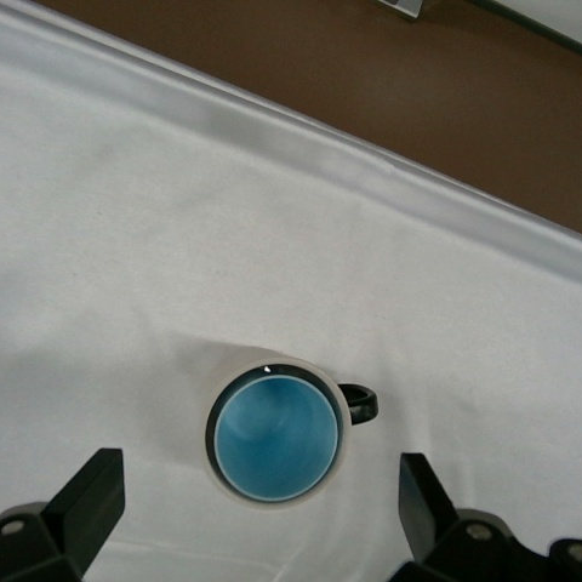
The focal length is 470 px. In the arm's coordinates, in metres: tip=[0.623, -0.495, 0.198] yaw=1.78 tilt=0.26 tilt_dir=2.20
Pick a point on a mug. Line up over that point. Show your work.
Mug: at (281, 418)
Where the gripper would land: (229, 407)
Offset right in the picture ~ 0.047 m
Offset up in the picture ~ -0.026 m
Picture right, in the arm's axes = (cos(yaw), sin(yaw)) = (cos(1.78), sin(1.78)) = (-0.208, 0.978)
Picture up, in the arm's axes = (-sin(yaw), cos(yaw)) = (-0.978, -0.208)
Move = offset right * picture right + offset up * picture up = 0.047 * (-0.208, 0.978) + (-0.026) * (-0.978, -0.208) = (0.016, 0.051) m
Goal = tip + move = (0.623, -0.495) + (0.016, 0.051) = (0.639, -0.444) m
Length of the move = sqrt(0.016**2 + 0.051**2) = 0.053 m
Lined up to begin with (within 0.02 m)? 0.053 >= 0.02, so no
